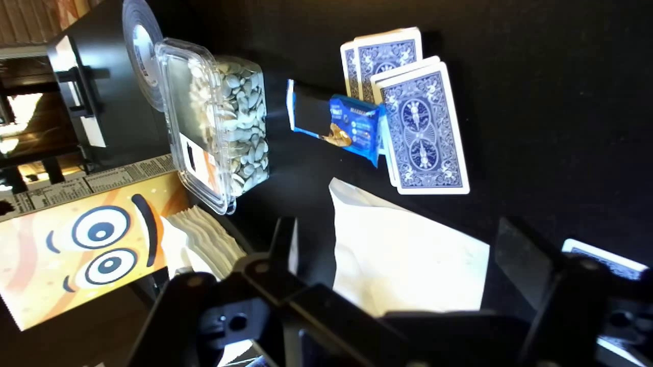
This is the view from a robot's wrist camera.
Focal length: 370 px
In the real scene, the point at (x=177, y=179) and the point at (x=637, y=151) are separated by 55.6 cm, point to point.
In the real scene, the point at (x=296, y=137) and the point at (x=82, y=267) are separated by 39.1 cm, point to point.
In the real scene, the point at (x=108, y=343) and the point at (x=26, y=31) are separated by 221.6 cm, point to point.
